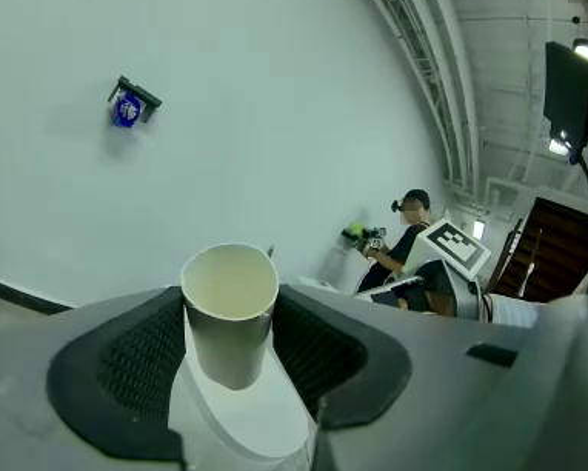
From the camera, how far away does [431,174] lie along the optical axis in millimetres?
2984

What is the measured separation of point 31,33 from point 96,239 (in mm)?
835

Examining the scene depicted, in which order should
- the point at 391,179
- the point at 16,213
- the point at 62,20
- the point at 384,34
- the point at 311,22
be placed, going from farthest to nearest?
the point at 391,179, the point at 384,34, the point at 311,22, the point at 16,213, the point at 62,20

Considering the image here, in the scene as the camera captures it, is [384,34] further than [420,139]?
No

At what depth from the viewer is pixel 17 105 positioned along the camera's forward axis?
0.33m

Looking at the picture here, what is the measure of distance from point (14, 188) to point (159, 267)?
2.332ft

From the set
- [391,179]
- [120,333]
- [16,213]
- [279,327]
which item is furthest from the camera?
[391,179]

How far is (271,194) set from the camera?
1.25 m

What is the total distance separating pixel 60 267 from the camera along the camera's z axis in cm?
67.7

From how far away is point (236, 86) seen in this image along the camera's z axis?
840 mm

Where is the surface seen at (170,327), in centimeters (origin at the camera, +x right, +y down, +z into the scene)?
(-5.2, 4.4, 9.4)

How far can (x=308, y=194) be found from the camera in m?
1.45

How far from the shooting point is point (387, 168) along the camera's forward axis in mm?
2021

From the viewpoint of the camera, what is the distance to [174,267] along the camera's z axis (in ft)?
3.45

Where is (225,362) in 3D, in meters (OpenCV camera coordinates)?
(-0.034, 0.072, 0.124)

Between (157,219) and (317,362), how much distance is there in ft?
3.23

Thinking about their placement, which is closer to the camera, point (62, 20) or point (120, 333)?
point (120, 333)

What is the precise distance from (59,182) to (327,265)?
184.1 centimetres

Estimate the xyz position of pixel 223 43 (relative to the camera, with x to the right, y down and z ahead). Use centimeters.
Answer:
(-24.5, -77.7, 71.0)

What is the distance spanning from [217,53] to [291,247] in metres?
1.20

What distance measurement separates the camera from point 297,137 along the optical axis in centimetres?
119.7

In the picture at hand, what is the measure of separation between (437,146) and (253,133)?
2864mm

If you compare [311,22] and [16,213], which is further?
[311,22]
